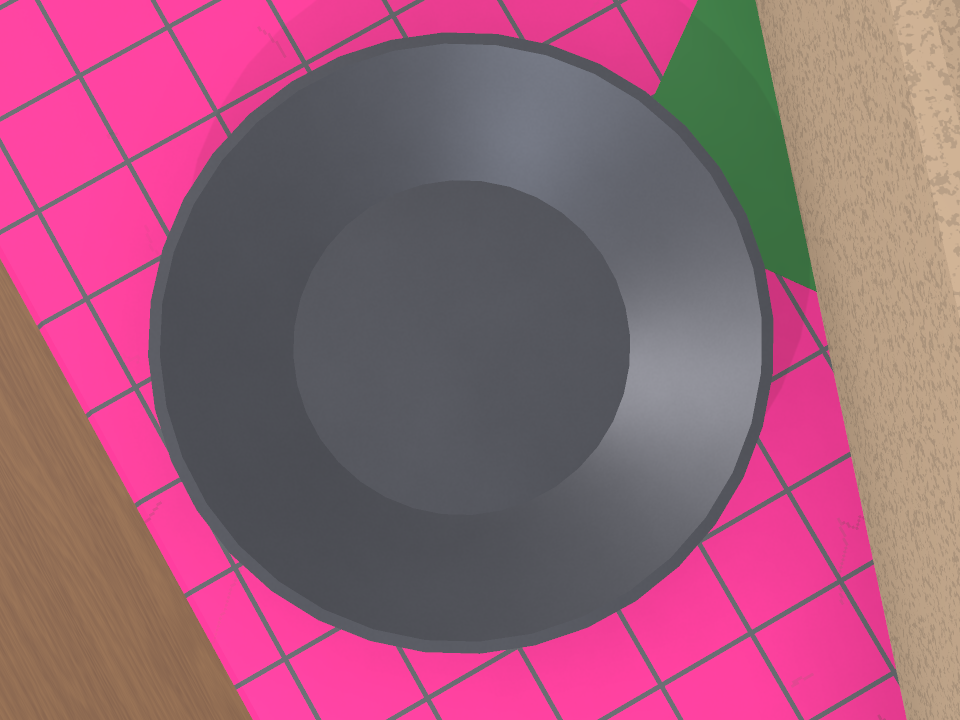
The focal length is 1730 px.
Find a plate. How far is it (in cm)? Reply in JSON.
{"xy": [461, 343], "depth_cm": 45.8}
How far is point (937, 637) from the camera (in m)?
0.41
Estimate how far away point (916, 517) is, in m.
0.40
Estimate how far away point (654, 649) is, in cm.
45.4
